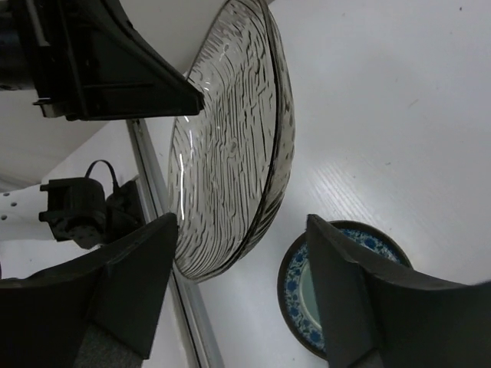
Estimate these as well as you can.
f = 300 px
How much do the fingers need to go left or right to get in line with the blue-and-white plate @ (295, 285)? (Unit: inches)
2.3 in to the right, roughly.

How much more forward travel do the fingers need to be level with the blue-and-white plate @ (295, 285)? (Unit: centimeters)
Around 5.6 cm to go.

